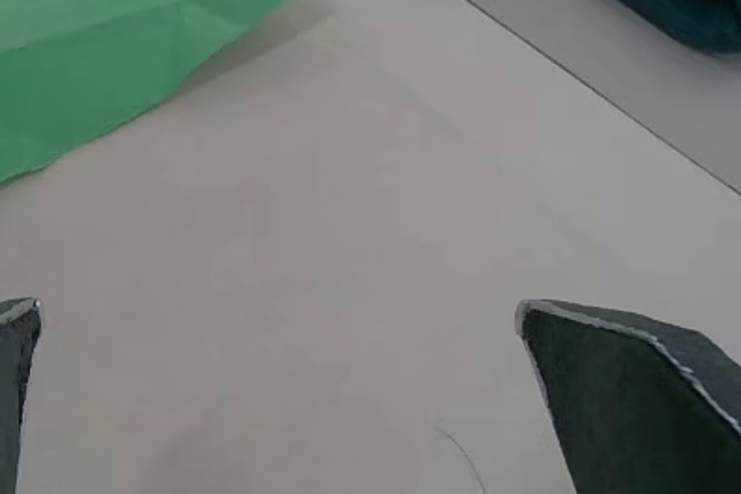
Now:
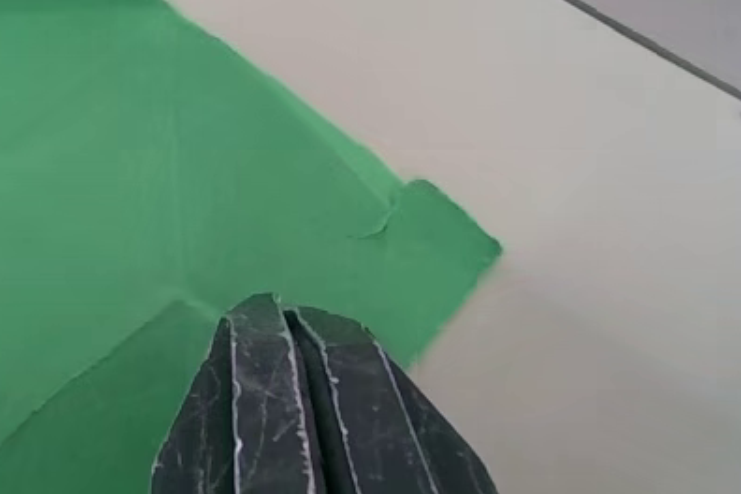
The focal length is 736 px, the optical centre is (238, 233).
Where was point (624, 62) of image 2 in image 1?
out of view
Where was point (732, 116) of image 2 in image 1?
out of view
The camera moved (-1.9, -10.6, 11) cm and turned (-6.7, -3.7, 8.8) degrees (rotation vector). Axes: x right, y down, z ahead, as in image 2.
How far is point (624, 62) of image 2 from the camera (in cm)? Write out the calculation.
Match in image 1: out of view, so can't triangulate
Estimated depth: about 14.6 cm
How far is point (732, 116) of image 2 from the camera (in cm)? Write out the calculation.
Match in image 1: out of view, so can't triangulate
Estimated depth: about 13.9 cm
